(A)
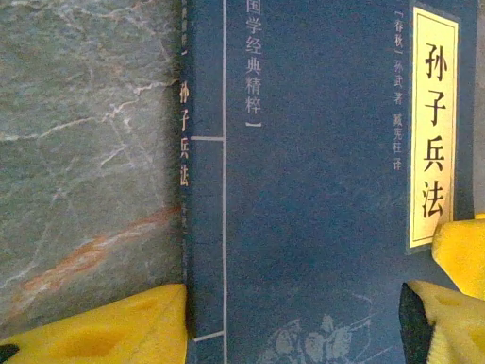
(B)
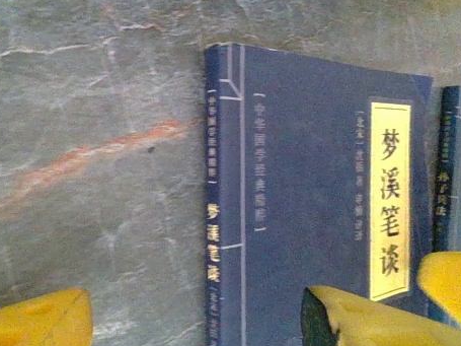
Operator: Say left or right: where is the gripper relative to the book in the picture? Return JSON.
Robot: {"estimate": "left"}
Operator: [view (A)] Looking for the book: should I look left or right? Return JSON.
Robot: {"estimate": "right"}
